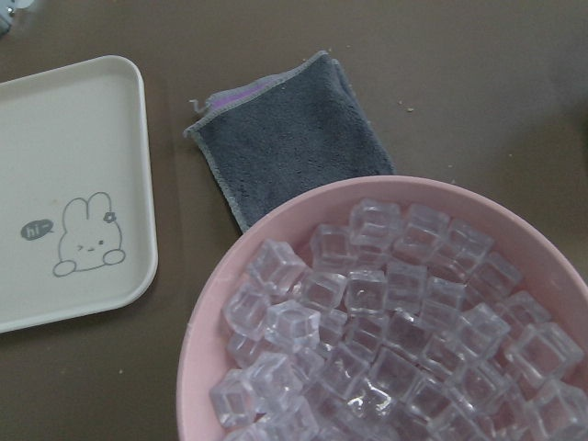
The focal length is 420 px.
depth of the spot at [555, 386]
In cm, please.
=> 19.8 cm or so.
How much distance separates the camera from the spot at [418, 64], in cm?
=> 34.5 cm.
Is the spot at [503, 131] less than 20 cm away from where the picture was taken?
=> no
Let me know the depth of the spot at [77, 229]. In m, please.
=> Maybe 0.344 m.
